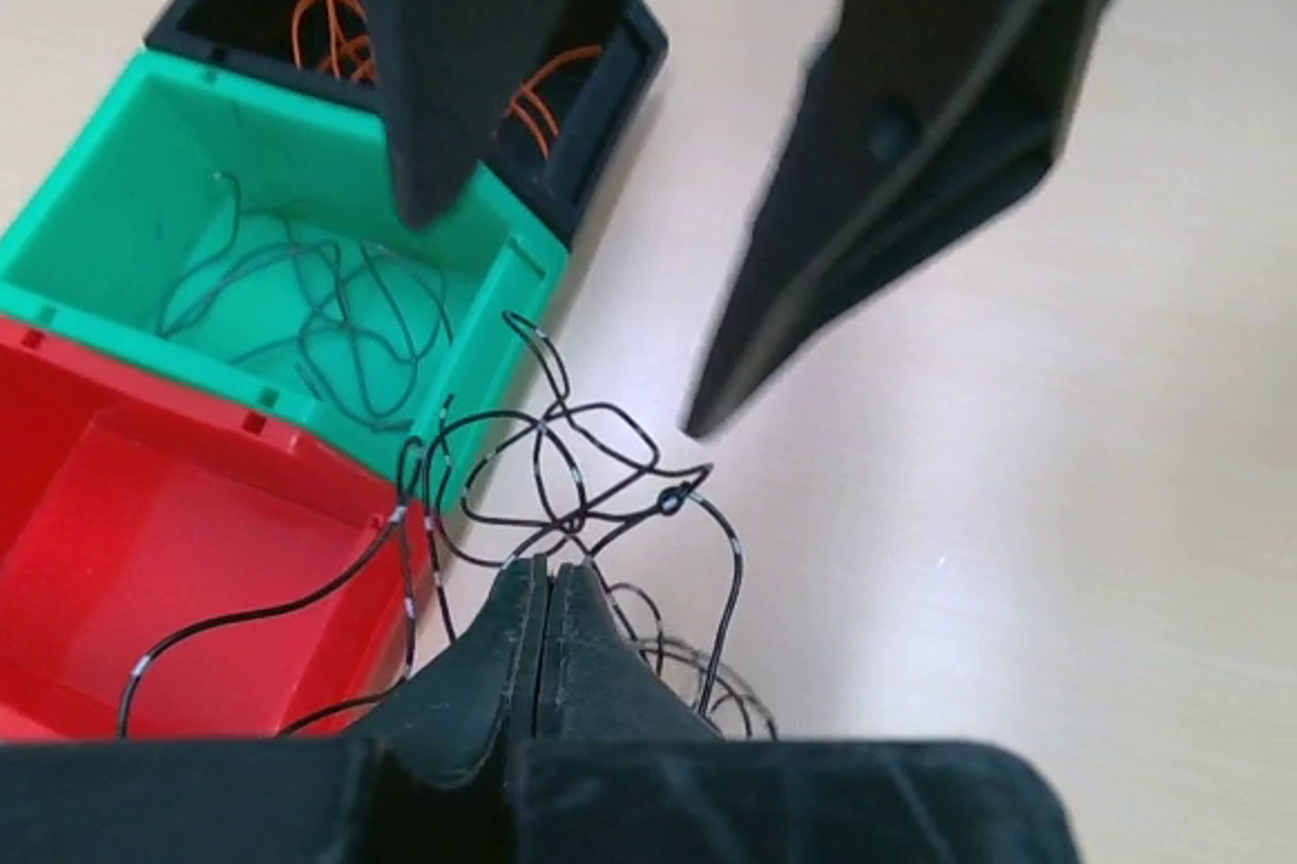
Hooking the black bin at (233, 12) and towing it rightward across the picture would take it which way, toward the centre or away from the centre? Answer: toward the centre
Suppose the right side of the image were blacked out. Would the part of the black bin at (233, 12) be hidden? Answer: no
